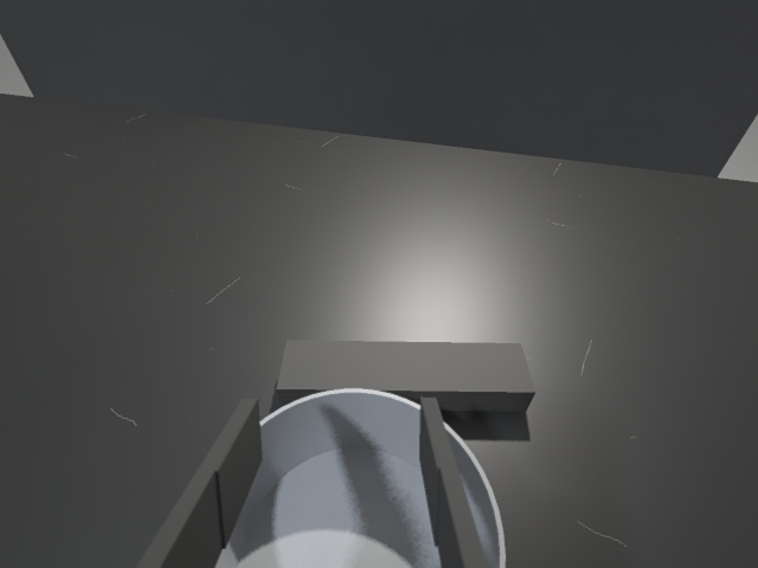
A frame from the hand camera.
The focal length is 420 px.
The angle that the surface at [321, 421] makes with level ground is 84°.
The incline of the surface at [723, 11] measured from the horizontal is 90°.
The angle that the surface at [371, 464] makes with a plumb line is 90°.
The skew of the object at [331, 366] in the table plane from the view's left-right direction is 0°.
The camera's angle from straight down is 46°.
